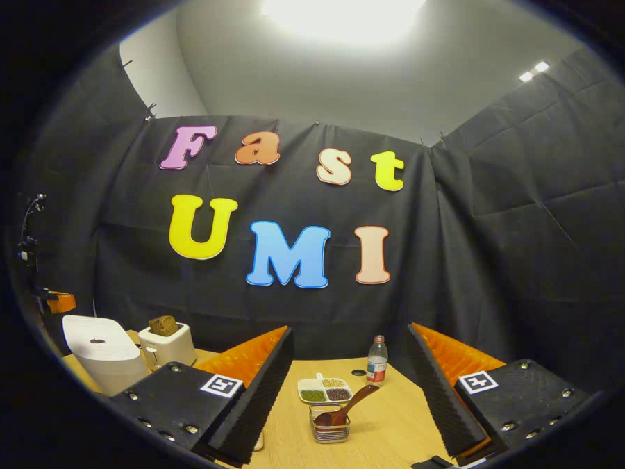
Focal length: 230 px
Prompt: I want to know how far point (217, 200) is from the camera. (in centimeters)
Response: That's 95.5 centimeters.

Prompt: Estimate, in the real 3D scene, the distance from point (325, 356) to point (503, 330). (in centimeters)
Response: I'd say 75.7 centimeters.

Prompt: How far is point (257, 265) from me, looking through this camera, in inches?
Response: 36.4 inches, roughly.

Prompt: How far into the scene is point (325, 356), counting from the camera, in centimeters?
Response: 85.7 centimeters.

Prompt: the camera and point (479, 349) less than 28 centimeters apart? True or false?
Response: false

